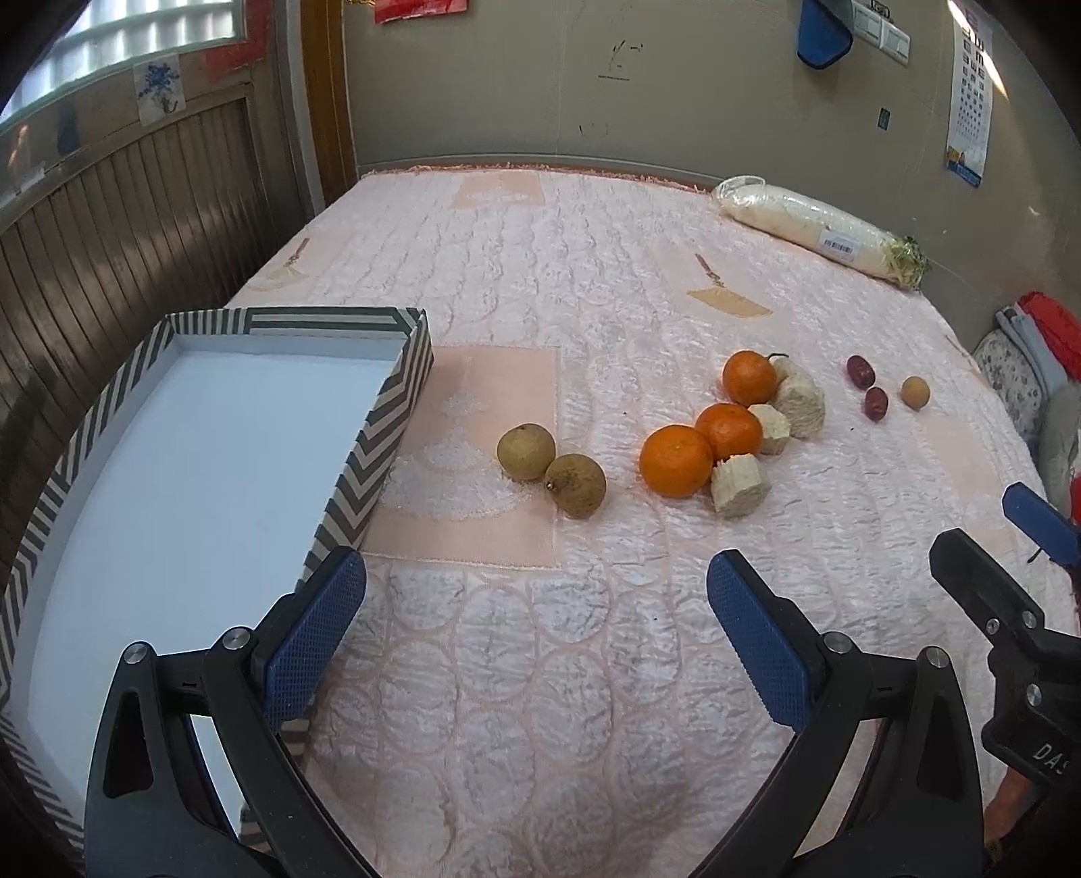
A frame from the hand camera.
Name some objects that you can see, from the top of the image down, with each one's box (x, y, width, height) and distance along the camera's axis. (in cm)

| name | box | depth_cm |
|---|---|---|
| red date | [847, 355, 29, 35] | 23.7 |
| white yam piece | [772, 375, 54, 64] | 19.5 |
| red date | [863, 387, 25, 35] | 21.7 |
| white yam piece | [749, 405, 41, 50] | 19.1 |
| brown kiwi fruit | [497, 423, 59, 59] | 16.9 |
| brown kiwi fruit | [544, 454, 63, 65] | 16.1 |
| white yam piece | [711, 455, 59, 64] | 15.9 |

